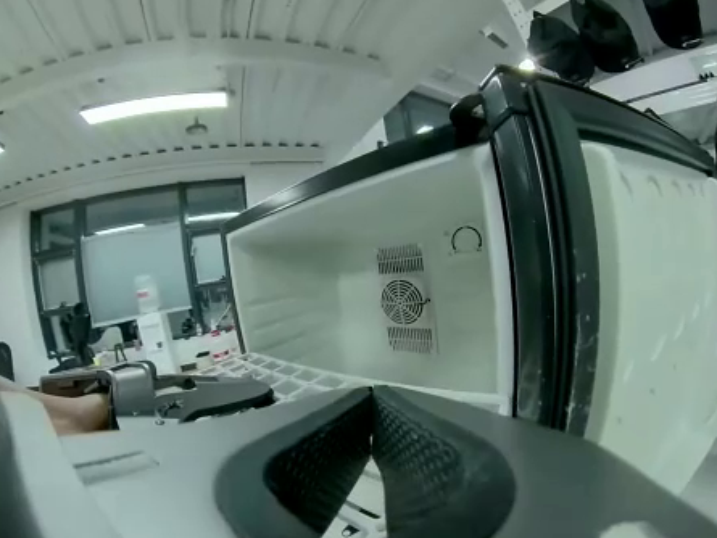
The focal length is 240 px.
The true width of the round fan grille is 9 cm.
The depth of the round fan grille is 45 cm.
